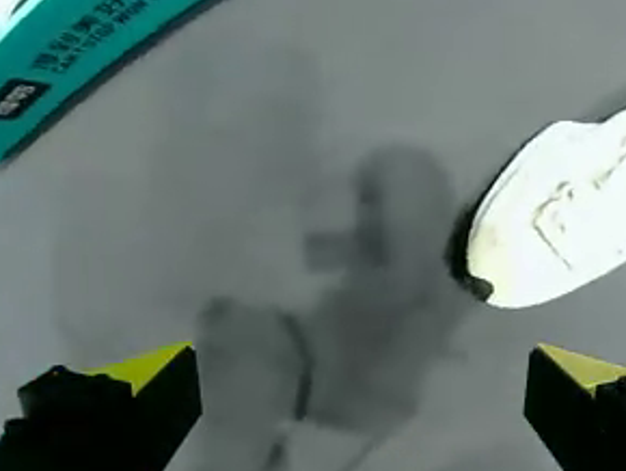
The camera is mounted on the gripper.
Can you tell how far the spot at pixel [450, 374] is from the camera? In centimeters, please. 37.0 centimeters.
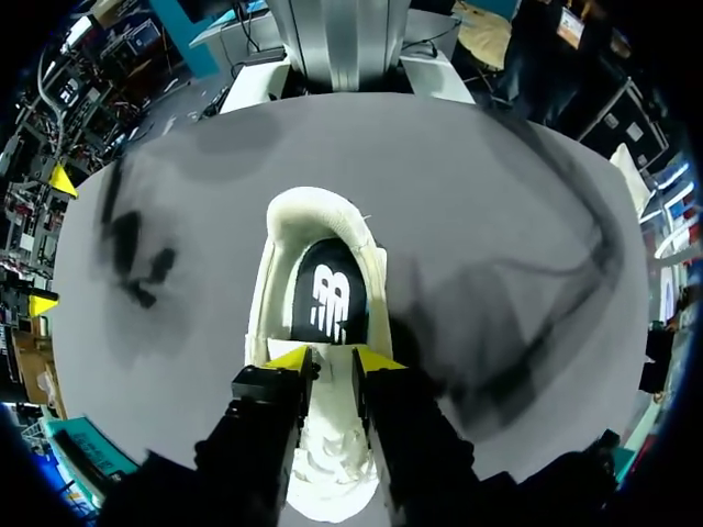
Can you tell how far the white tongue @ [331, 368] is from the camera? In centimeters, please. 12.5 centimeters.
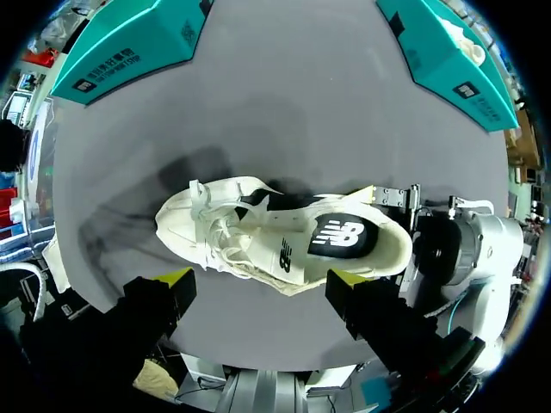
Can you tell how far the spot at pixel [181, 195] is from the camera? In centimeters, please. 19.8 centimeters.
